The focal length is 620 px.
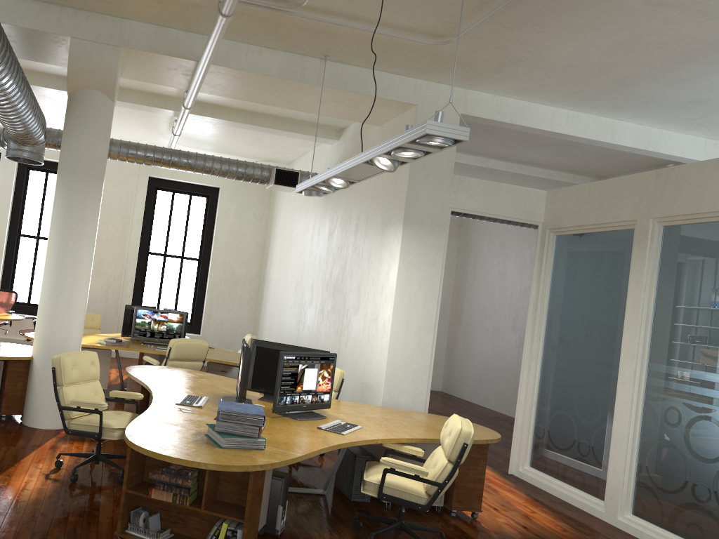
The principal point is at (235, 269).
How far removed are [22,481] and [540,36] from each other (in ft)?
19.7

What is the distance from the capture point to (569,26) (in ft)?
18.0

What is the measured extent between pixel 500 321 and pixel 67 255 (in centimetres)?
957

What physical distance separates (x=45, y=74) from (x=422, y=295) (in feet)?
19.7

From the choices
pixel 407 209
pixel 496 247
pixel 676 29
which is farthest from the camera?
pixel 496 247

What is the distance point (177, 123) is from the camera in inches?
356

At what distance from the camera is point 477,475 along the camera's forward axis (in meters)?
5.50

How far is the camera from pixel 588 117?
760 cm

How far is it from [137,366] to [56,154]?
7.52m

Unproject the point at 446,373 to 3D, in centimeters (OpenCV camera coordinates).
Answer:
(495, 243, 1460)

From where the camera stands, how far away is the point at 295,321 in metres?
10.8

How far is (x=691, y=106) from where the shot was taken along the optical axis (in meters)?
6.94

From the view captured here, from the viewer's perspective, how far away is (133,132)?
38.7 feet

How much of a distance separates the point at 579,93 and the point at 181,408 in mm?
5656

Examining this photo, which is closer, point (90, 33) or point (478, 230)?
point (90, 33)

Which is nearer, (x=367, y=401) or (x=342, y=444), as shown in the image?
(x=342, y=444)

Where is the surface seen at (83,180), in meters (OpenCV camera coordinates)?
(-1.65, -0.97, 6.77)

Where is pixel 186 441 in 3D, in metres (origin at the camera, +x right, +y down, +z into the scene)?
(-0.31, 1.11, 4.00)

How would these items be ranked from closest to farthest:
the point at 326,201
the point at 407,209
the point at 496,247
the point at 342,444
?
the point at 342,444, the point at 407,209, the point at 326,201, the point at 496,247

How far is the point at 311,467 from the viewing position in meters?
6.56

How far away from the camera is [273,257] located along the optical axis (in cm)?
1301

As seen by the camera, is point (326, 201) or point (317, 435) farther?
point (326, 201)

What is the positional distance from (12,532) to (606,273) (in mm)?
6092
